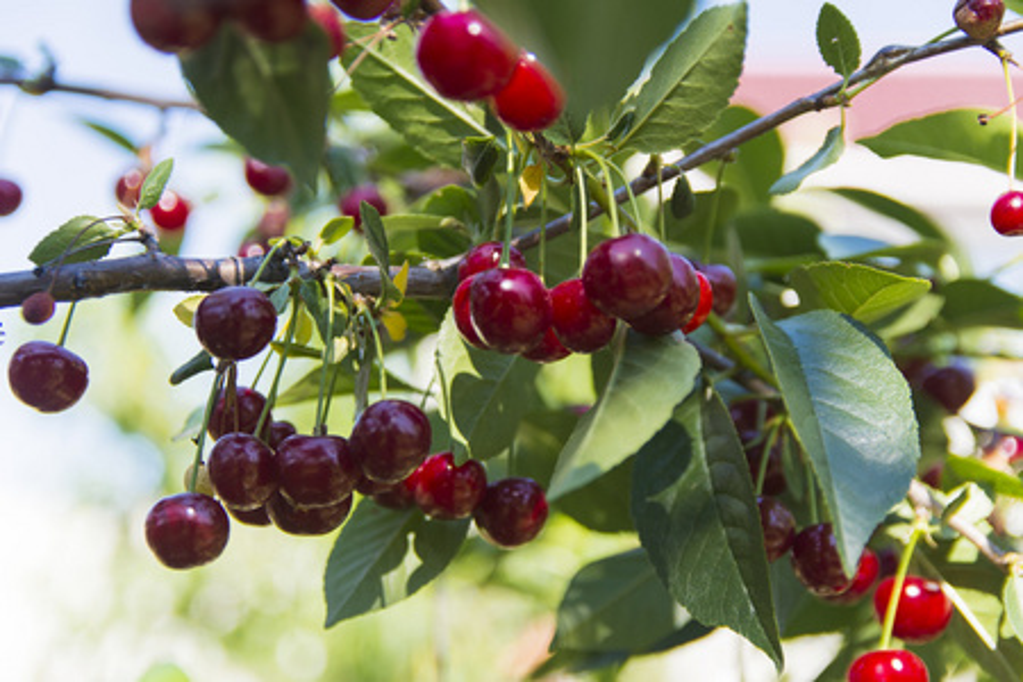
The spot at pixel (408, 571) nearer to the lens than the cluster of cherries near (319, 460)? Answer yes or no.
no
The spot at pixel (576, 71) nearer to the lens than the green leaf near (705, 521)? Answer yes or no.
yes
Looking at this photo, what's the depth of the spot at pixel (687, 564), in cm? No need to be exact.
The z-distance from the camera to the spot at pixel (687, 564) is 39 centimetres.
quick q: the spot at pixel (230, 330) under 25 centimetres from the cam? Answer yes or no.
no
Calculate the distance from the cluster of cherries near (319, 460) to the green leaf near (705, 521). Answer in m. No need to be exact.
The cluster of cherries near (319, 460) and the green leaf near (705, 521) sit about 0.09 metres from each other.
